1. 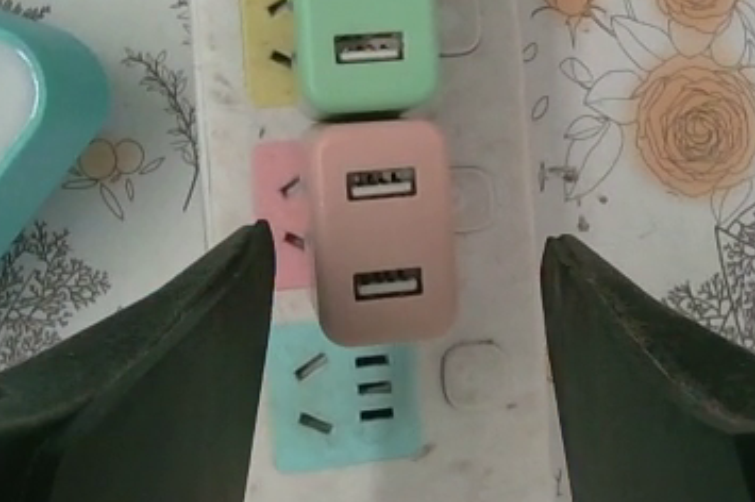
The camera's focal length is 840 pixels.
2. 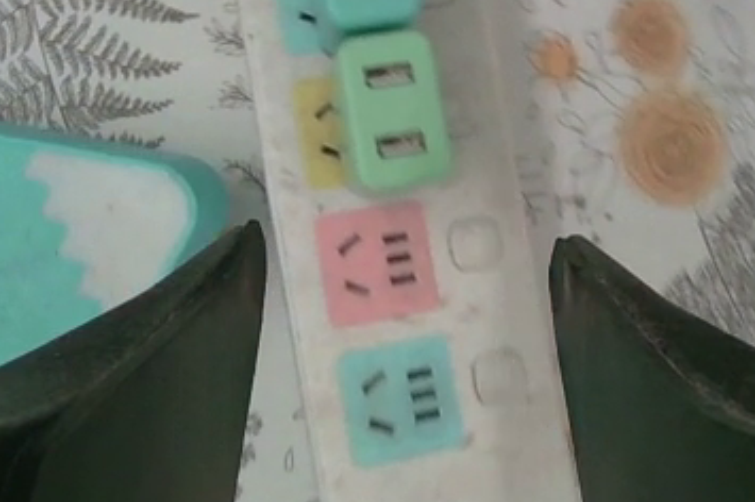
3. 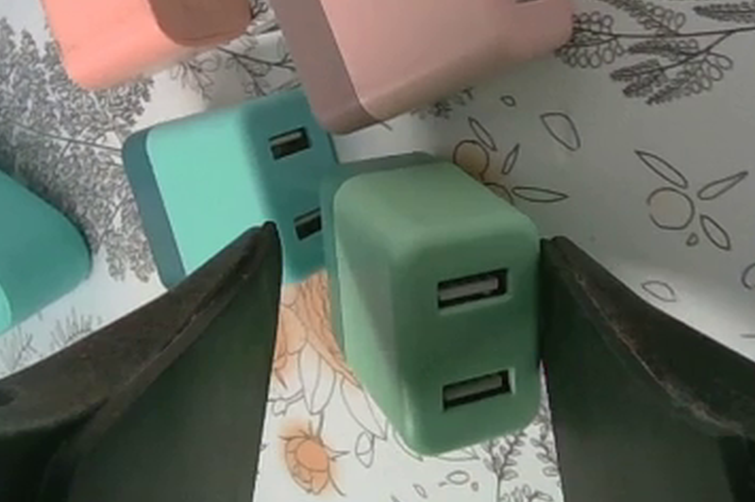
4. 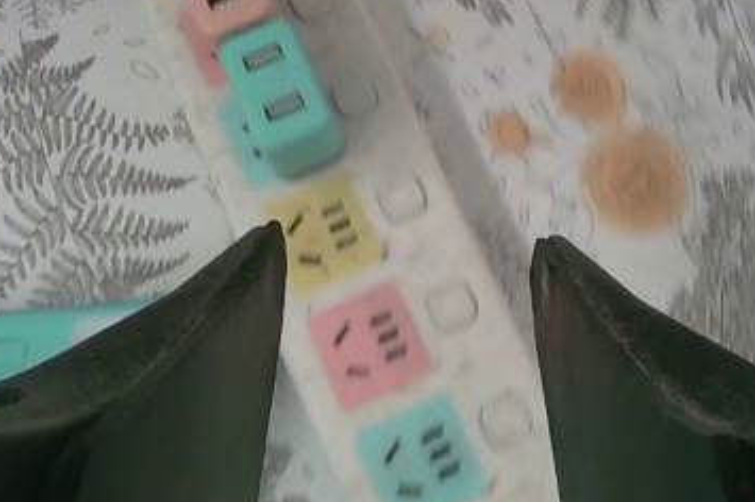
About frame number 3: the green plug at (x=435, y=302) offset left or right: 5 mm to the right.
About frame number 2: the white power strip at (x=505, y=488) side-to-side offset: 29 mm to the right.
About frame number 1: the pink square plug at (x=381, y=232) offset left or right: 5 mm to the left.
